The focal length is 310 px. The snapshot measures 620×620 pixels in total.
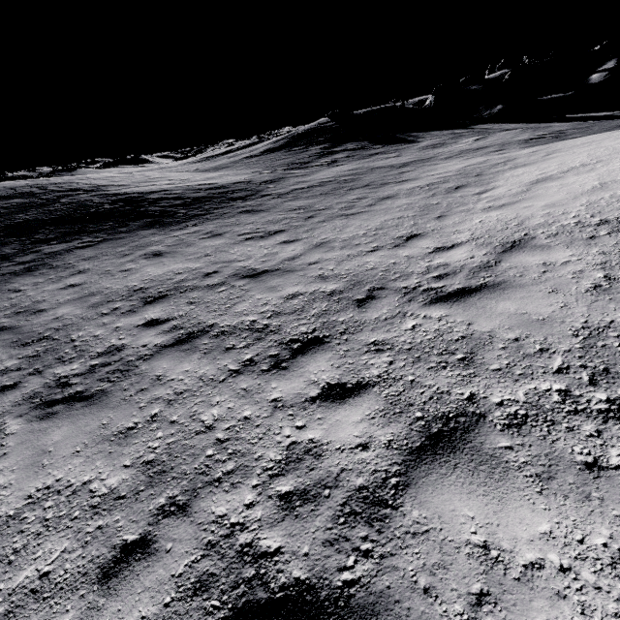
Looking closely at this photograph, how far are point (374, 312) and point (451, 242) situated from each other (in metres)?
2.81

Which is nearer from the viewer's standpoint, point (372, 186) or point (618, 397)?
point (618, 397)

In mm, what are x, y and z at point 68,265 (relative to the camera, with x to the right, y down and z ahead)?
(-7547, -1376, 9680)

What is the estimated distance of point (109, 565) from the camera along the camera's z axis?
7.98 feet

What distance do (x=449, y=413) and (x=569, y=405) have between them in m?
0.97

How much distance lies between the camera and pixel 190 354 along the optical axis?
477 centimetres

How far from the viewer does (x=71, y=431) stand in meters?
3.80

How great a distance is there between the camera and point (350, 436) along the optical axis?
9.76 ft

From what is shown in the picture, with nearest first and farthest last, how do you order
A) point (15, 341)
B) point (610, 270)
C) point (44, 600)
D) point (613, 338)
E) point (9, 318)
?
point (44, 600) < point (613, 338) < point (610, 270) < point (15, 341) < point (9, 318)

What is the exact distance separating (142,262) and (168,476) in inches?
294

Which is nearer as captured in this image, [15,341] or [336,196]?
[15,341]

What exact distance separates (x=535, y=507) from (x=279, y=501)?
187cm

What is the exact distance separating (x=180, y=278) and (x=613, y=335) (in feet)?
25.1

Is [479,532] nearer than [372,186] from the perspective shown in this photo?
Yes

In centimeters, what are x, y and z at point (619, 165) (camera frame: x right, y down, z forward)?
(697, -326, 698)

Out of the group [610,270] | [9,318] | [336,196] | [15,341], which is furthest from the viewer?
[336,196]

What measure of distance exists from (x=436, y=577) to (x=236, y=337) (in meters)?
3.78

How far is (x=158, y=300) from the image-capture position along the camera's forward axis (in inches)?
263

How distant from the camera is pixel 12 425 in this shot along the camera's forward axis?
161 inches

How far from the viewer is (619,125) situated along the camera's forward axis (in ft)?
45.2

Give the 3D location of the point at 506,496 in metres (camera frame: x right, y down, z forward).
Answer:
(1.40, 1.33, 2.21)

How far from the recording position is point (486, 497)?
7.34ft

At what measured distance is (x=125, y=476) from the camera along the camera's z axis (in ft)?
10.2
